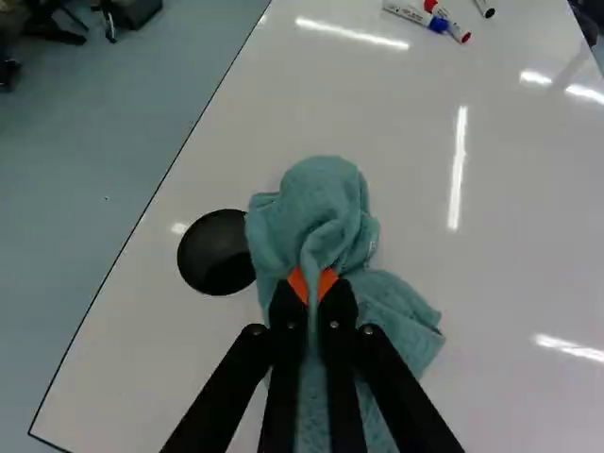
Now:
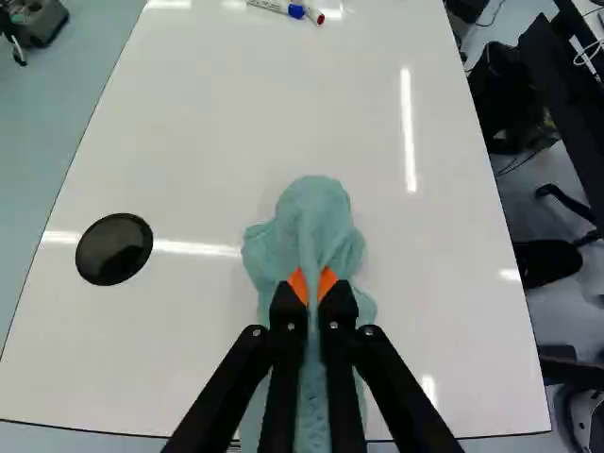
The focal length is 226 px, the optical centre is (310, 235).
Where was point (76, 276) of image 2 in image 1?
[175, 275]
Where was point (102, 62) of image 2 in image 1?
[187, 53]
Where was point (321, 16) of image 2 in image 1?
[467, 34]
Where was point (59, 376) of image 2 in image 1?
[135, 402]
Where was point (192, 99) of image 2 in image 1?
[324, 99]
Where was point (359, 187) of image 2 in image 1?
[516, 234]
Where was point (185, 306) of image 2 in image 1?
hidden
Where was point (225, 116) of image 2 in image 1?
[358, 123]
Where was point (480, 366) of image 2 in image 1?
out of view
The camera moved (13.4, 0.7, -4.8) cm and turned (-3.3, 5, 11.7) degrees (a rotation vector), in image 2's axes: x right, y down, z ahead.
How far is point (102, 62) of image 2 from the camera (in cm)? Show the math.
Match in image 1: (187, 53)
Lens distortion: too large to triangulate
Depth by eye ~ 135.7 cm
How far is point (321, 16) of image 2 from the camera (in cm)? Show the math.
Match in image 1: (467, 34)
Lens distortion: too large to triangulate
Depth by eye ~ 40.5 cm
